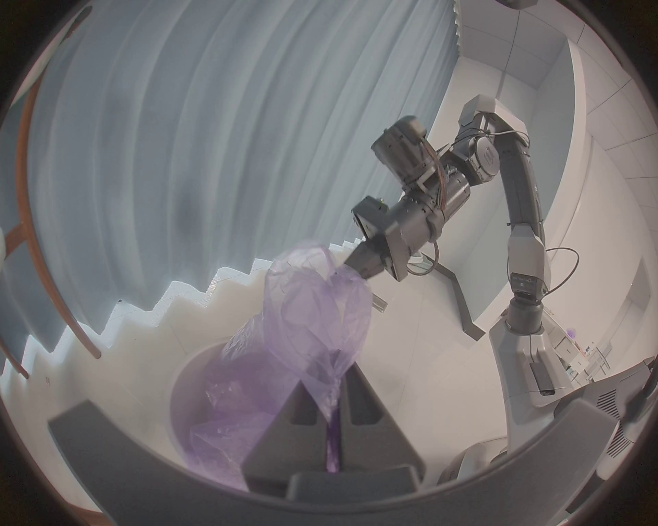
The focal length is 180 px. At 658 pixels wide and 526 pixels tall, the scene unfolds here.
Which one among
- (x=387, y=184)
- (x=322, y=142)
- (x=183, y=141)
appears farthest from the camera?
(x=387, y=184)

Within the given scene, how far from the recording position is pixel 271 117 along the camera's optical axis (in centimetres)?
43.6

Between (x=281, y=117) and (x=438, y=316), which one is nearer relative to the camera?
(x=281, y=117)

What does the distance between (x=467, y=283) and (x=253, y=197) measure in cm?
182.3

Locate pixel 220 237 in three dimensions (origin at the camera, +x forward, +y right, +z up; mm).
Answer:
(601, -402, 97)

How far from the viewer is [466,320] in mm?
1042

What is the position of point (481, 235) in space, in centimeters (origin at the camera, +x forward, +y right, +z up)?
(158.4, 171.1, 31.6)

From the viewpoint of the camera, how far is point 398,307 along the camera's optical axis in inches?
38.60

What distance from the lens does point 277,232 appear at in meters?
0.79

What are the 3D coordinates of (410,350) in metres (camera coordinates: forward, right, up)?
(0.711, 0.373, -0.395)

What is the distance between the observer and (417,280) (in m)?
1.45

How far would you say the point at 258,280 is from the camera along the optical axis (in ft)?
2.57

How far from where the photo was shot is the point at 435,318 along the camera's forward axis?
1.01 metres

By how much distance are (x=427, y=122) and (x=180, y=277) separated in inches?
89.04

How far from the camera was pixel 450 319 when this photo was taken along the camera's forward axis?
3.495ft

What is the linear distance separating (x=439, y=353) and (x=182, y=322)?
1.10m

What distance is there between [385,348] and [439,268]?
5.545 feet

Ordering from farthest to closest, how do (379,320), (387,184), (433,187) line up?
(387,184)
(379,320)
(433,187)

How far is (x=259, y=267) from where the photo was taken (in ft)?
2.80

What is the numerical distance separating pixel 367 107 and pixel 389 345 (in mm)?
1091

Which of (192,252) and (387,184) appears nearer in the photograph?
(192,252)

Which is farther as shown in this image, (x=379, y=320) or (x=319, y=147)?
(x=379, y=320)

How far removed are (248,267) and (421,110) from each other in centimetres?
174.7
